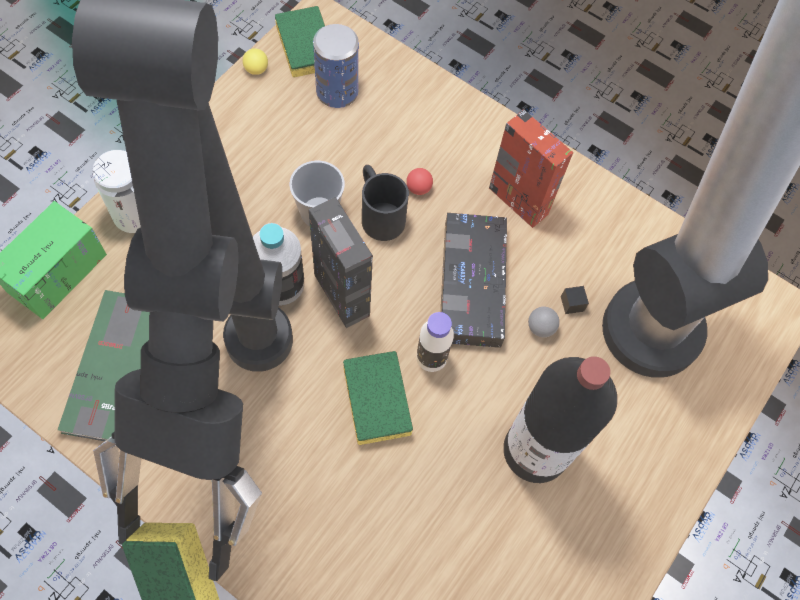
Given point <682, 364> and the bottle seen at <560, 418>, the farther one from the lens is point <682, 364>.
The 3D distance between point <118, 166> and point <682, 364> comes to 31 in.
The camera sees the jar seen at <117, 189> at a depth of 46 in.
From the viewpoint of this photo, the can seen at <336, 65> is 50 in away.
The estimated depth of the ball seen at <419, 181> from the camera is 50 in.
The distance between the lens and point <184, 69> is 22 in.
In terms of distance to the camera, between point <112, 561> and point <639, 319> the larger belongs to point <112, 561>.
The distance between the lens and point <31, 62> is 96 in.
